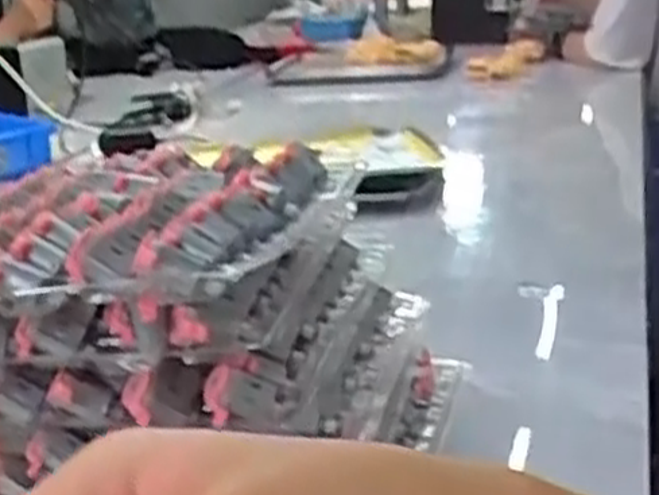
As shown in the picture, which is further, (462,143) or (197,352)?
(462,143)

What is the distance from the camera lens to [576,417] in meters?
0.66

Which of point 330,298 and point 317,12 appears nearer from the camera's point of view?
point 330,298

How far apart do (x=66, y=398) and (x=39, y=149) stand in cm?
103.9

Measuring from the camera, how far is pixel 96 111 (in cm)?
189.0

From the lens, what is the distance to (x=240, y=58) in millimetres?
2112

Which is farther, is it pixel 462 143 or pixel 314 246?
pixel 462 143

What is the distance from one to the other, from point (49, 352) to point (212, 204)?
0.325 feet

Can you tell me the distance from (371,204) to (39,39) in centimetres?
97.1

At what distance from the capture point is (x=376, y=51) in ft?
7.49

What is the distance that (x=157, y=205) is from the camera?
0.49 meters

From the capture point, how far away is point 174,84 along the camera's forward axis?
1.77m

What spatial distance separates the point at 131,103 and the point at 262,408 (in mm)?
1430

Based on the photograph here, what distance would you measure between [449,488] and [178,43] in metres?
2.08

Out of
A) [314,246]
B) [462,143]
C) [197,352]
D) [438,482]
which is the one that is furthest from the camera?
[462,143]

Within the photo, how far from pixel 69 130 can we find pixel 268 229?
1.22 metres

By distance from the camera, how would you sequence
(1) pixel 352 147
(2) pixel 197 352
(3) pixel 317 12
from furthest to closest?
(3) pixel 317 12 → (1) pixel 352 147 → (2) pixel 197 352

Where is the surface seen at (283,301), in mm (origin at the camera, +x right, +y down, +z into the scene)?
(-22, 26, 495)

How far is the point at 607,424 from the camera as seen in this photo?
24.96 inches

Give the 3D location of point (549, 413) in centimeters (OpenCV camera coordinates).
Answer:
(13.9, 10.5, 66.2)

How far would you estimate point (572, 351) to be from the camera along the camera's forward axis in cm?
72.0

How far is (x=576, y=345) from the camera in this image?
72.8cm

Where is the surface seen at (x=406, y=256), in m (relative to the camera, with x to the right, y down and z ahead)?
(0.083, 0.010, 1.126)
